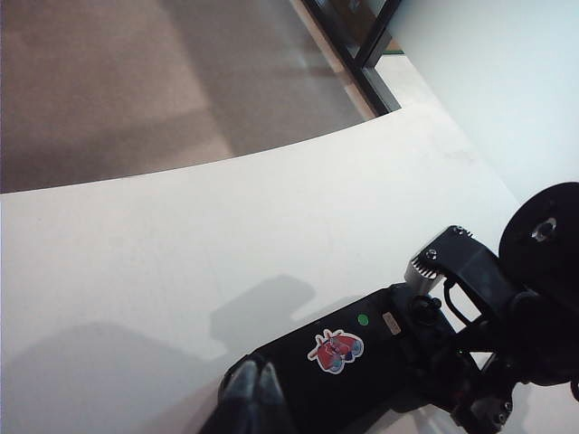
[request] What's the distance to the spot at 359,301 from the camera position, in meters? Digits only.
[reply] 0.377
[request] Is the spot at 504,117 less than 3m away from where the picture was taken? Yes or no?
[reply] yes
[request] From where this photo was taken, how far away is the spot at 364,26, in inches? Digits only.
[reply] 71.4
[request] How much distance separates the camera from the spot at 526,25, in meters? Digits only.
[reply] 1.130
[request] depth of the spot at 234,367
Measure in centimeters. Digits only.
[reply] 30.6
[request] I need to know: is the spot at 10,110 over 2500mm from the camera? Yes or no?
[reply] no
